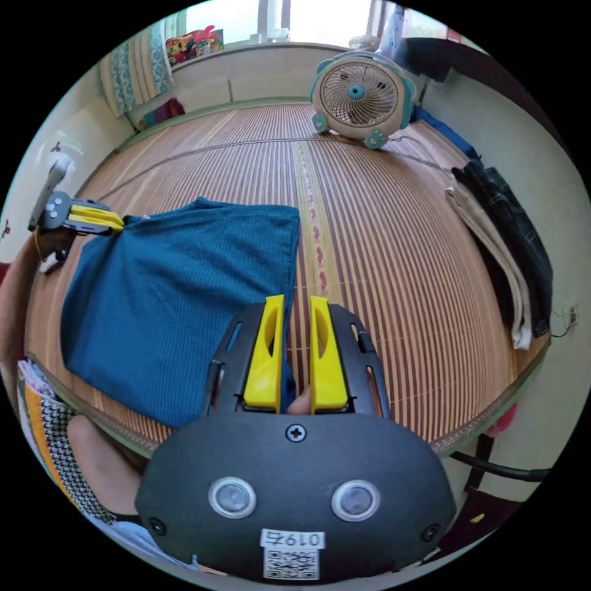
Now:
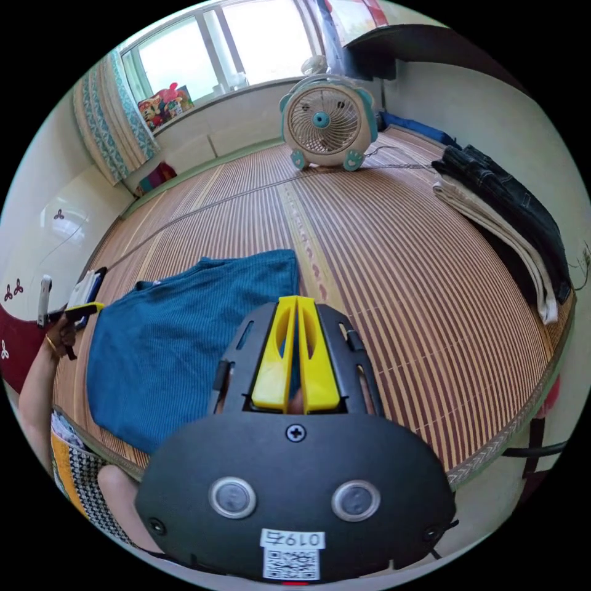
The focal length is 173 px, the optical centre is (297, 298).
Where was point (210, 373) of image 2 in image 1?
[191, 316]
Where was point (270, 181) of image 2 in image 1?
[285, 136]
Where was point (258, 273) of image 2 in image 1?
[258, 225]
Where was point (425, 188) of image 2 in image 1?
[437, 188]
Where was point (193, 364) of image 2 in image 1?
[173, 306]
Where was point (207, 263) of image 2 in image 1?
[202, 203]
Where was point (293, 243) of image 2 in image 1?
[298, 201]
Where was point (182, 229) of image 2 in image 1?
[181, 166]
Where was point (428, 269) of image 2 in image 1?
[422, 261]
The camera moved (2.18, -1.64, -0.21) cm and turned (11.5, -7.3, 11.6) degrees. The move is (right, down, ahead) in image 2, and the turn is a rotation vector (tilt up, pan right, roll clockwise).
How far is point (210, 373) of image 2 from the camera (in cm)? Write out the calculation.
In image 1: (191, 316)
Lens distortion: too large to triangulate
Estimated depth ~ 26.2 cm
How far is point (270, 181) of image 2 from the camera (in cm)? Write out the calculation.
In image 1: (285, 136)
Lens distortion: too large to triangulate
Estimated depth ~ 62.3 cm
